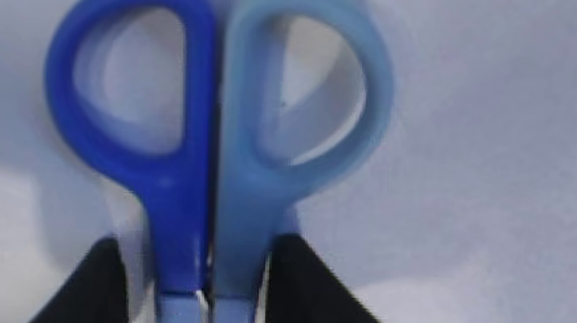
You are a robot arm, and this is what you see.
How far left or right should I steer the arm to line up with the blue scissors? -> Right 0.4cm
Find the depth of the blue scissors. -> 10.8cm
